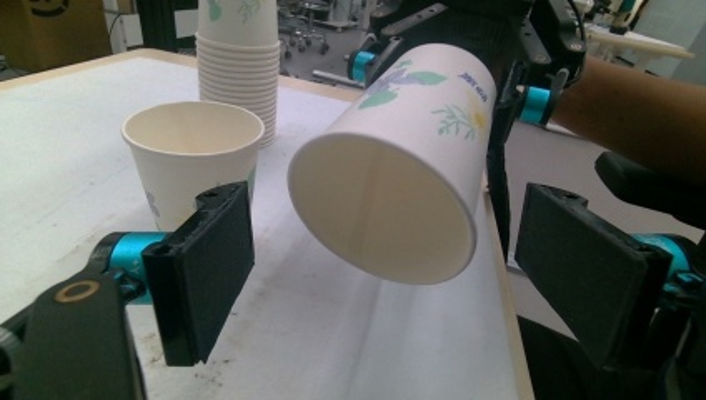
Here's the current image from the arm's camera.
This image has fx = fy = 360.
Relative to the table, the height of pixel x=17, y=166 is 0.0 cm.
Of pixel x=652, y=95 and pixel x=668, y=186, pixel x=668, y=186 is lower.
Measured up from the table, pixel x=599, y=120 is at 8.5 cm.
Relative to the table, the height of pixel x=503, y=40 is 14.3 cm.
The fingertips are 10.2 cm off the table.
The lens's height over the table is 17.0 cm.
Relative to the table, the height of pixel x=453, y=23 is 14.5 cm.
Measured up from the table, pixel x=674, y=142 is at 8.2 cm.
